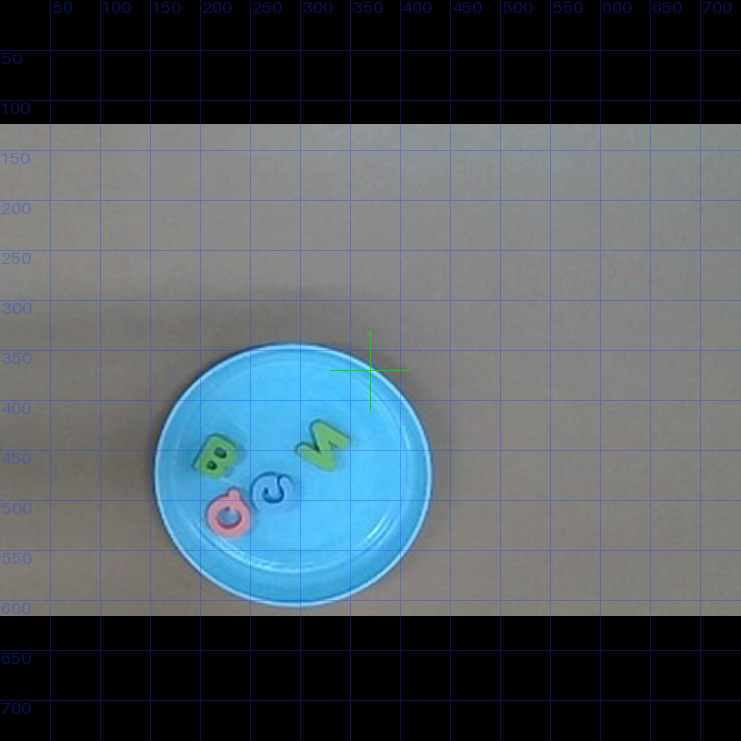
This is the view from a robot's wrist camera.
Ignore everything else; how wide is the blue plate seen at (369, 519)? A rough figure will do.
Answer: 0.20m
